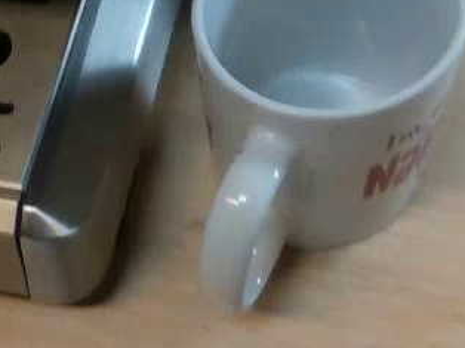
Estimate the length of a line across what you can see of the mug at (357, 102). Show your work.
True size ≈ 7.2 cm
Edges: (205, 108), (443, 100)
Apparent size = √((443 − 205)² + (108 − 100)²) = 238 px
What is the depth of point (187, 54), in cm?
38.3
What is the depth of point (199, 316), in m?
0.34
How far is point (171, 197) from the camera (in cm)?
35.7
